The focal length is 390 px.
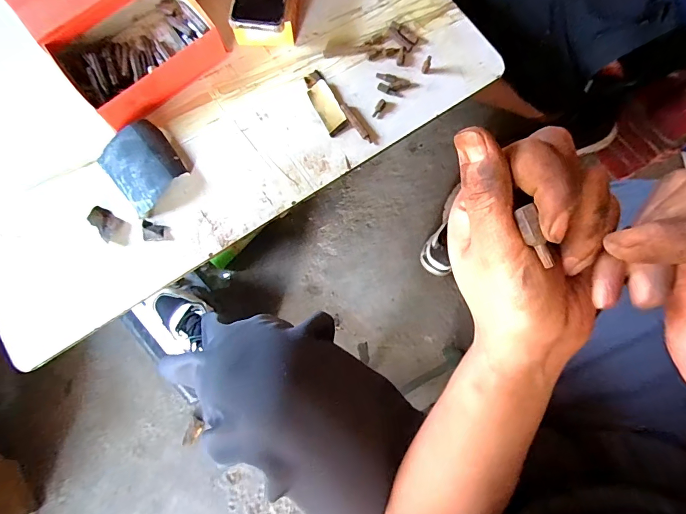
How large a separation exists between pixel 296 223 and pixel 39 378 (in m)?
0.657

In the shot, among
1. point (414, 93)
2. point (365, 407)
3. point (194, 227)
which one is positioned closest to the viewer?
point (365, 407)

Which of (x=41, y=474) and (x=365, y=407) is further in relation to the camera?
(x=41, y=474)

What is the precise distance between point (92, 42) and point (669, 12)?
0.842 m

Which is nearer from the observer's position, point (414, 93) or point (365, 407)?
point (365, 407)

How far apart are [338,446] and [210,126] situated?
0.456 m

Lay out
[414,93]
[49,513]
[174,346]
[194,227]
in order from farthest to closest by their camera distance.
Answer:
[49,513] > [174,346] > [414,93] > [194,227]

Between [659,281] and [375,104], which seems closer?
[659,281]

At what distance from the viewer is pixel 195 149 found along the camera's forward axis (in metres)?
0.547

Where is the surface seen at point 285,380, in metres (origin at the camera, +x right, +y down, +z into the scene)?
(-0.045, 0.094, 0.298)

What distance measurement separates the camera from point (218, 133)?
55.5cm

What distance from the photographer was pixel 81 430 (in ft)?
2.898

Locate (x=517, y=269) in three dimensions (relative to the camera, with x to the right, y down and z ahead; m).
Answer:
(0.078, 0.005, 0.180)

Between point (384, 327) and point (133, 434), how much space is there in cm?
63.1

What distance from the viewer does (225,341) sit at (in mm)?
314

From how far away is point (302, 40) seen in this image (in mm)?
590

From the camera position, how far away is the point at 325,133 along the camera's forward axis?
557 mm

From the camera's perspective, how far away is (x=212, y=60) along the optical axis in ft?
1.894

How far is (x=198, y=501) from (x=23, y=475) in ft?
1.177

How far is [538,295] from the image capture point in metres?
0.180

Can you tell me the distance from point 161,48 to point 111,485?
909mm

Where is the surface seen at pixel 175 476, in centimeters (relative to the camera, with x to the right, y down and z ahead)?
(-39.4, 51.4, 90.1)

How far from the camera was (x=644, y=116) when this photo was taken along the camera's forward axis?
0.857 m
